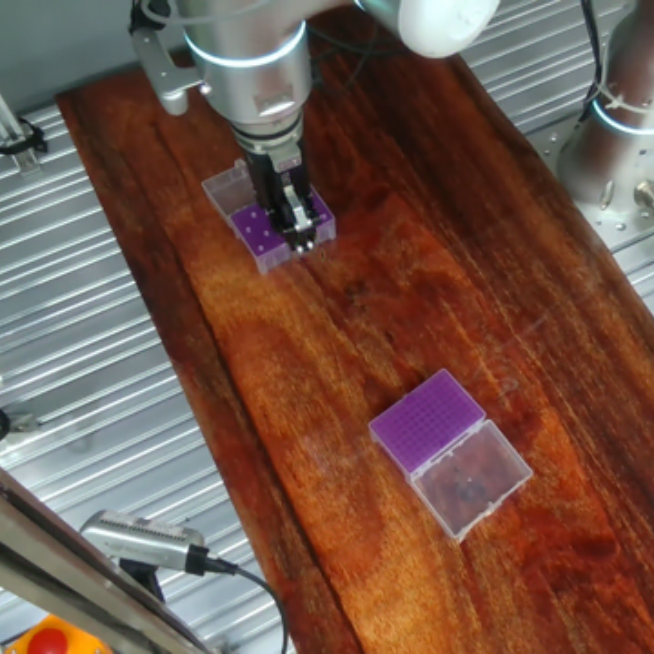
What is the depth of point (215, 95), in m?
0.726
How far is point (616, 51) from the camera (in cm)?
100.8
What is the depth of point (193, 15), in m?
0.646
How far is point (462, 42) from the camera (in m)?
0.659
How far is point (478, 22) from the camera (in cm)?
65.4
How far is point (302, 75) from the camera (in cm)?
73.0
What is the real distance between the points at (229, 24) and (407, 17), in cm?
13.9
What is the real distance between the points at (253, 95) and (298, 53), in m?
0.054
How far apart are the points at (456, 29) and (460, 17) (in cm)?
1.1
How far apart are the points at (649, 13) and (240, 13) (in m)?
0.501
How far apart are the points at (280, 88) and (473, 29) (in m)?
0.174
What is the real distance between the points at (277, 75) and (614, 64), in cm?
48.8
